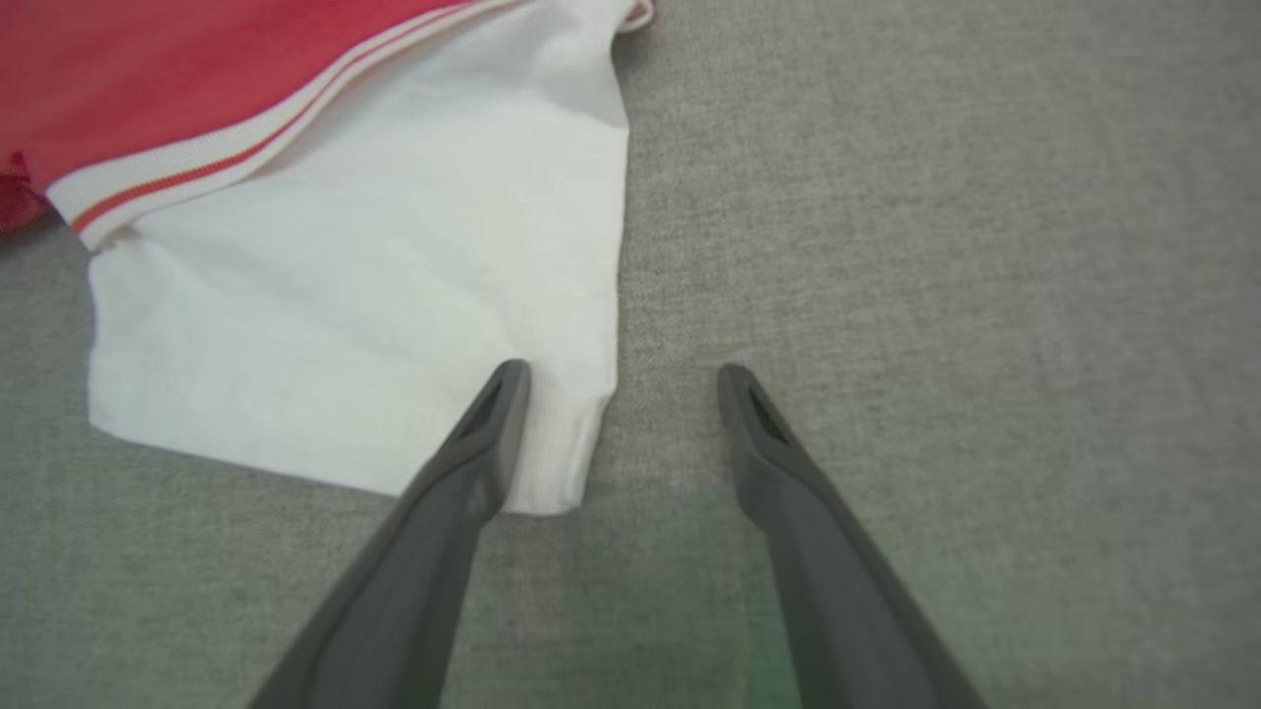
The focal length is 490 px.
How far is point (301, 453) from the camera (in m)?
0.104
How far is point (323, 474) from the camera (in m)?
0.102
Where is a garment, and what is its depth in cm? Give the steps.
Position in the image: (335, 267)
Edges: (313, 478), (354, 46)
Apparent size = sqrt((354 - 313)^2 + (478 - 46)^2) = 434 px
True size: about 10.2 cm
Distance from the camera = focal length * true size / apparent size = 490 * 10.2 / 434 = 11.5 cm
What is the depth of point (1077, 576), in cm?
8.4
